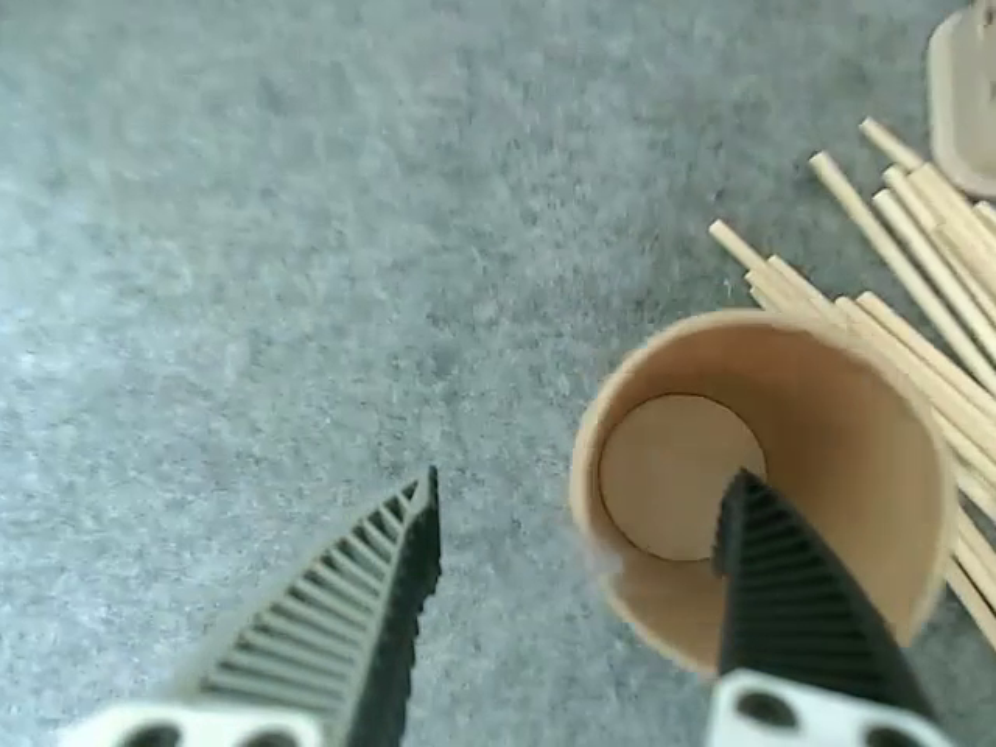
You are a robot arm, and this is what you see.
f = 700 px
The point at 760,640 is 162 mm above the work surface.
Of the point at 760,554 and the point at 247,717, the point at 760,554 is lower.
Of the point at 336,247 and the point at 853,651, the point at 336,247 is lower.
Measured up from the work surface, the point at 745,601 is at 155 mm.
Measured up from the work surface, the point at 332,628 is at 162 mm.
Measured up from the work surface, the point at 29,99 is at 0 mm.
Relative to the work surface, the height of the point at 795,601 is 156 mm.
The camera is 254 mm above the work surface.
